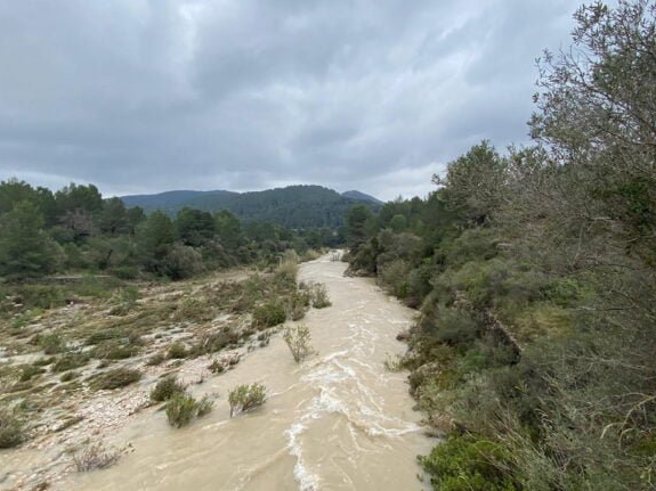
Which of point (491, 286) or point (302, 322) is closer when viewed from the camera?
point (491, 286)

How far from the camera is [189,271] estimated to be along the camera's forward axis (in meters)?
35.4

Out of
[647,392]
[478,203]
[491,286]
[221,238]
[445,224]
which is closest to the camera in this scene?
[647,392]

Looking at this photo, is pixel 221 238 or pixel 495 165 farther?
pixel 221 238

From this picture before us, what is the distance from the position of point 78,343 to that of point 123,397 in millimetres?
6278

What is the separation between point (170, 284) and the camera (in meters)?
31.2

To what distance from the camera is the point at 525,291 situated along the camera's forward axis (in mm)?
8107

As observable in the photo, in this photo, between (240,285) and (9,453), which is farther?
(240,285)

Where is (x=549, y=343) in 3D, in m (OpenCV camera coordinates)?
(3.16, 1.40, 4.88)

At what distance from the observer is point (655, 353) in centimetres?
310

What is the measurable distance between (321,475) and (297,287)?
19.5 meters

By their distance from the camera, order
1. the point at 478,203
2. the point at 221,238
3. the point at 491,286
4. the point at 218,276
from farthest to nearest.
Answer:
1. the point at 221,238
2. the point at 218,276
3. the point at 491,286
4. the point at 478,203

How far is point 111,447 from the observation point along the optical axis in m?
5.34

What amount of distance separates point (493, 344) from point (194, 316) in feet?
43.8

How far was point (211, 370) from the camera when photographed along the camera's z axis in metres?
8.79

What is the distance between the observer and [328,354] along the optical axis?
9.56m

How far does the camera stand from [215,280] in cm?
3264

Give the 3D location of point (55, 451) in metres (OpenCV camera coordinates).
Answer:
(-4.26, 3.23, 5.36)

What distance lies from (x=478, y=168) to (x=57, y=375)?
1111 centimetres

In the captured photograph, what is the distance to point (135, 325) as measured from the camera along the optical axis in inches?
569

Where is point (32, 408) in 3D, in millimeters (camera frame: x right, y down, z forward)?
(-5946, 3291, 6903)

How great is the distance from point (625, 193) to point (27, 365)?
1350 cm

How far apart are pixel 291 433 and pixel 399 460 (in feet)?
5.95
